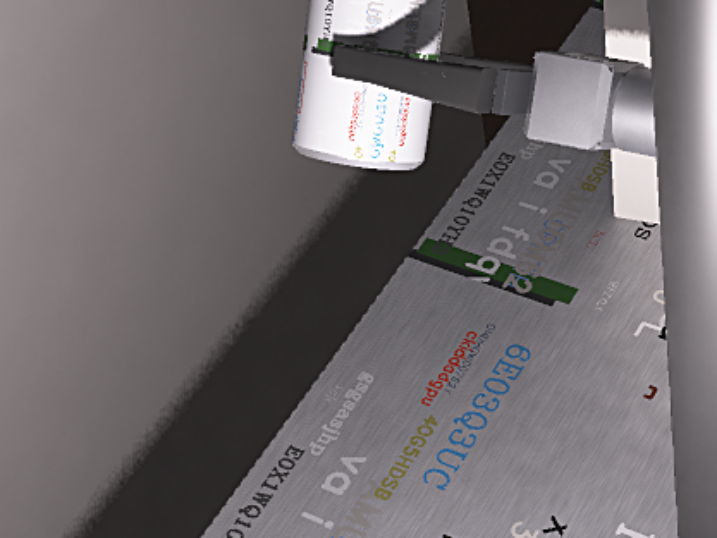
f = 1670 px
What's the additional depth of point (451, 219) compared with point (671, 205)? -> Roughly 610 mm.
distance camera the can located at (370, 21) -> Roughly 885 mm.
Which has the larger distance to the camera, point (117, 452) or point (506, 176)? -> Point (117, 452).
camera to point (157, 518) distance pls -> Roughly 1686 mm.
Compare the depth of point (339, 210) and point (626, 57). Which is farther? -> Point (339, 210).
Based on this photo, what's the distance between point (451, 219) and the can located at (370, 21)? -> Roughly 318 mm.
